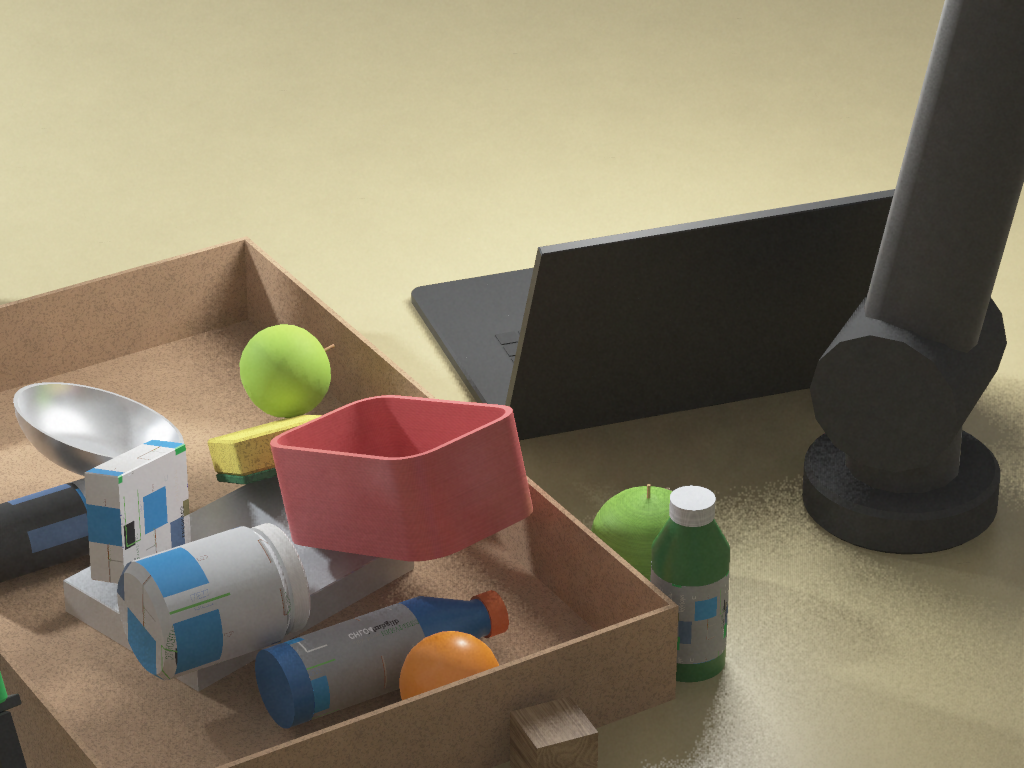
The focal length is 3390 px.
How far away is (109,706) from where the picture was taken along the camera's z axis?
2242 mm

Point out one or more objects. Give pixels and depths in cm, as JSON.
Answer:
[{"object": "jar", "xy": [213, 599], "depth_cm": 218.7}, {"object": "bowl", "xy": [86, 424], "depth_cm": 244.7}]

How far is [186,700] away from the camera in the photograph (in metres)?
2.25

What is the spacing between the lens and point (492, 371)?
102.39 inches

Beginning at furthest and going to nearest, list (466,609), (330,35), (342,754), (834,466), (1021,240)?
(330,35) → (1021,240) → (834,466) → (466,609) → (342,754)

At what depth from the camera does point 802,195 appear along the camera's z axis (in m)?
2.88

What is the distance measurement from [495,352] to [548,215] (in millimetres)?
254

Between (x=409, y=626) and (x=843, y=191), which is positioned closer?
(x=409, y=626)

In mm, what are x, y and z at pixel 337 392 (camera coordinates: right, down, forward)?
(-133, 6, 2578)

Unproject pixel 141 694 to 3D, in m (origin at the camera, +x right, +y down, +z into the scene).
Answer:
(-0.246, 0.206, 2.253)

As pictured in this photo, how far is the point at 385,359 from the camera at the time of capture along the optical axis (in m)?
2.49

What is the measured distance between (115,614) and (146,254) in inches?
22.07

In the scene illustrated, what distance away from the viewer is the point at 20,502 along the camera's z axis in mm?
2359

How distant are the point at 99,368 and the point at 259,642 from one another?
46.7cm

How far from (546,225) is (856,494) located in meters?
0.52

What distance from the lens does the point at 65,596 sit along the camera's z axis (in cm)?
232.8

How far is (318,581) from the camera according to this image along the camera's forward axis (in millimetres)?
2321
